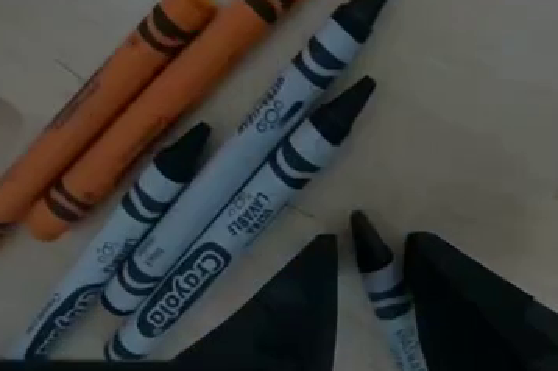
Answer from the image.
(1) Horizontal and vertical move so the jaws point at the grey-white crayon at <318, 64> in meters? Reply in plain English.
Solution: Relative to where the gripper currently aims, the grey-white crayon at <318, 64> lies 0.013 meters to the left and 0.041 meters up.
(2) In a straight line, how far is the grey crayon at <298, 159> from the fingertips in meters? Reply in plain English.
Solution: The separation between the fingertips and the grey crayon at <298, 159> measures 0.032 meters.
